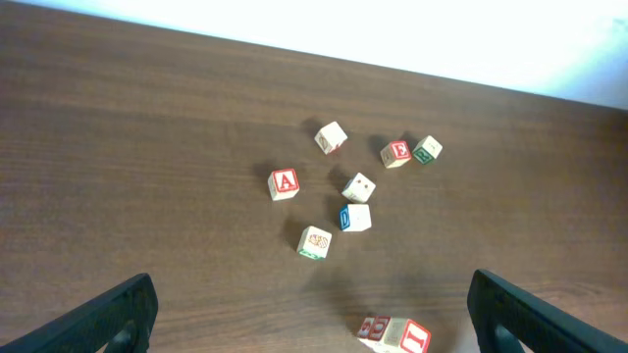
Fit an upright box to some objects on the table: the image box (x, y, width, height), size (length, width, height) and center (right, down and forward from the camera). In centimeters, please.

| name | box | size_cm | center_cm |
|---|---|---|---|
| white letter block | [297, 227, 35, 33] | [3.4, 3.4, 3.1] | [-0.2, 8.6, 40.2] |
| white letter block | [268, 169, 31, 32] | [3.3, 3.2, 3.2] | [-4.2, 1.3, 41.9] |
| white letter block | [340, 204, 32, 27] | [3.4, 3.3, 3.2] | [5.3, 5.9, 43.4] |
| white letter block | [341, 173, 35, 30] | [3.4, 3.3, 3.2] | [6.0, 2.1, 45.3] |
| white letter block | [315, 122, 32, 33] | [3.6, 3.3, 3.2] | [2.3, -5.3, 47.2] |
| white letter block | [381, 141, 30, 28] | [3.2, 3.1, 3.2] | [12.6, -3.1, 49.9] |
| white letter block | [412, 135, 31, 30] | [3.3, 3.2, 3.2] | [18.3, -4.0, 52.4] |

